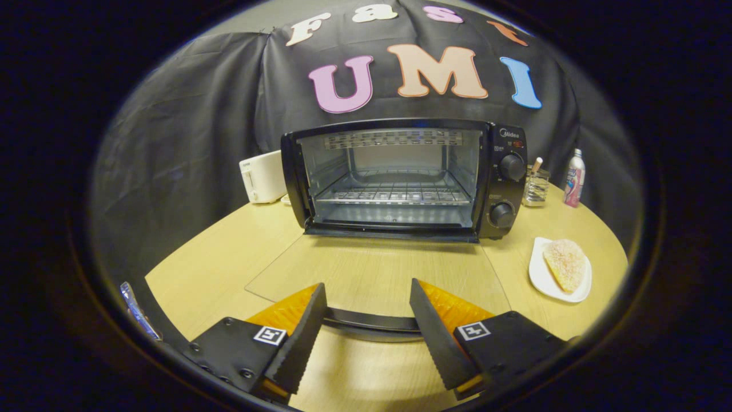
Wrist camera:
Operator: What's the length of the vector from the toaster oven at (400, 177) to the wooden table at (229, 257)? (in m) Answer in a sentence.
Robot: It's about 0.425 m.
Operator: If you measured straight from the surface at (423, 115) to the smooth white appliance at (263, 177) with a ruler, what would you get? (in m) Answer in a sentence.
Robot: It's about 0.599 m.
Operator: depth from camera for the toaster oven at (400, 177)
(in m) Answer in a sentence.
Robot: The depth is 0.441 m.
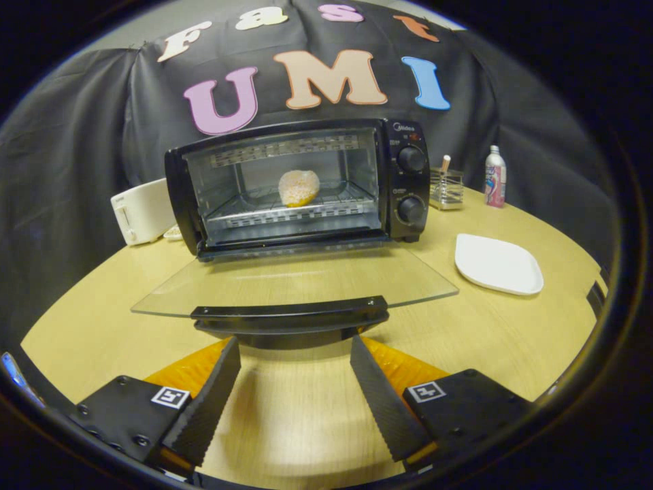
Operator: What's the length of the vector from the surface at (190, 345) to the black toaster oven at (400, 184)? (in m) Answer in a sentence.
Robot: It's about 0.309 m.
Operator: If you measured straight from the white appliance at (142, 210) to the surface at (432, 377) with a ruler, what would you get? (in m) Answer in a sentence.
Robot: It's about 0.623 m.
Operator: depth from camera for the white appliance at (142, 210)
(in m) Answer in a sentence.
Robot: The depth is 0.405 m.
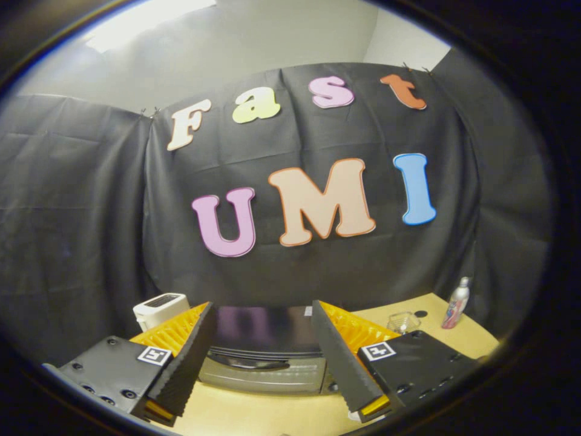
Operator: What's the length of the vector from the white pop-up toaster at (160, 309) to the surface at (152, 122)? (in m) Answer in a sentence.
Robot: It's about 1.225 m.
Operator: If you measured straight from the surface at (233, 142) to the surface at (362, 110) with a ruler, what would you get? (in m) Answer in a sentence.
Robot: It's about 0.577 m.
Operator: depth from camera for the white pop-up toaster at (160, 309)
(in m) Answer in a sentence.
Robot: The depth is 0.469 m.
